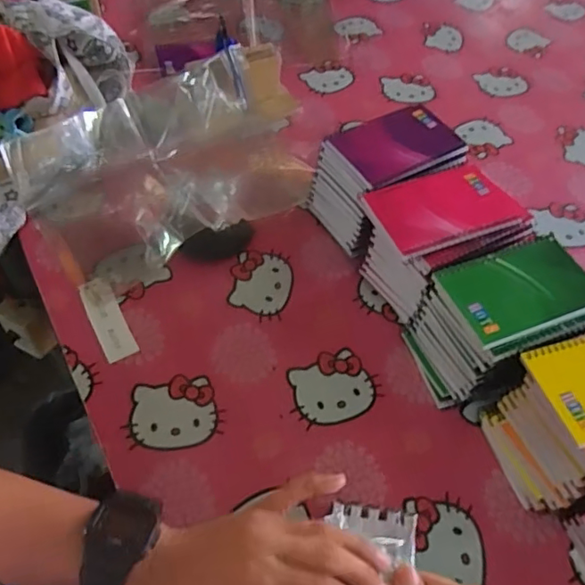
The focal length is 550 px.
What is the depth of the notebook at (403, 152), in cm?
58.4
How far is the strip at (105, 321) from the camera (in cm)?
58.0
